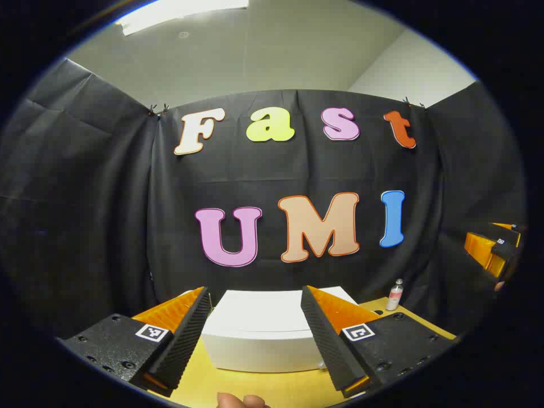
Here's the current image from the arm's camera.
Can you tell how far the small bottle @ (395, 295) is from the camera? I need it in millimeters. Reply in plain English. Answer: It's 551mm away.
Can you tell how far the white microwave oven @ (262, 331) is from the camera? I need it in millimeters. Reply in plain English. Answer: It's 321mm away.
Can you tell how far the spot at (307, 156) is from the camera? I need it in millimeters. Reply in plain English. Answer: It's 779mm away.
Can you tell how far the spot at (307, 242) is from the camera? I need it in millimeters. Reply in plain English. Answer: It's 708mm away.
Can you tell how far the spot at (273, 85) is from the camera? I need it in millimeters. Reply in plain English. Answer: It's 1732mm away.
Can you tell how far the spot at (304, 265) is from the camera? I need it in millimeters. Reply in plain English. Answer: It's 700mm away.
